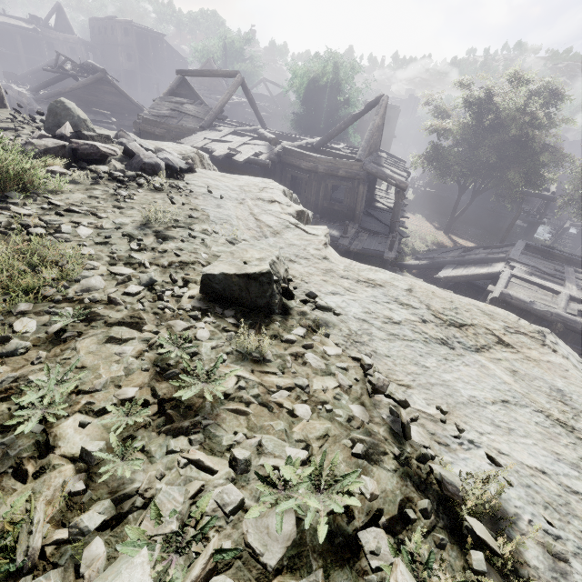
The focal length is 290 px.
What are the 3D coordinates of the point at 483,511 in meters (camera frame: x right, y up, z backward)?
(0.94, -1.08, -1.43)

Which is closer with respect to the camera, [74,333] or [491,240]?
[74,333]

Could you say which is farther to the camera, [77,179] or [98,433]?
[77,179]

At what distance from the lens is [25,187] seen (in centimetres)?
387

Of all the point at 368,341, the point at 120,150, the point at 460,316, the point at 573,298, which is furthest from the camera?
the point at 573,298

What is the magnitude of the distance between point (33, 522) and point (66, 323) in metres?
1.17

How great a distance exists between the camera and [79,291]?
225 centimetres

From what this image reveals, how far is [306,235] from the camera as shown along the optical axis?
4512 millimetres

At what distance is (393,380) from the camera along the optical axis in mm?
2281

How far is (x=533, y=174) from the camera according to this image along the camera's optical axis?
906 inches

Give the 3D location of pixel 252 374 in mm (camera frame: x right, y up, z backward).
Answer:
(-257, -553, -1934)

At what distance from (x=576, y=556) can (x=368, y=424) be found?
3.62ft

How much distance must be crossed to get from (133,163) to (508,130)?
25495mm

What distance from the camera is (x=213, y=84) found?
35969 mm

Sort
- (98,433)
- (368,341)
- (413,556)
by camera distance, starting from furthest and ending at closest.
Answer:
(368,341), (98,433), (413,556)

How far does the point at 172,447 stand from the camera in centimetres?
140

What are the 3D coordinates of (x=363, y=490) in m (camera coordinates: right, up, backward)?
(0.35, -0.96, -1.41)

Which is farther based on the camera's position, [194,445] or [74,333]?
[74,333]

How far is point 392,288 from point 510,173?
26.4 meters

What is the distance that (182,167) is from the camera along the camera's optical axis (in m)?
6.41

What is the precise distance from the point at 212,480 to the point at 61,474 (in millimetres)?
634

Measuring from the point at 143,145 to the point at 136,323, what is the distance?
6672 mm

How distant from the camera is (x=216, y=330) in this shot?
2.21m
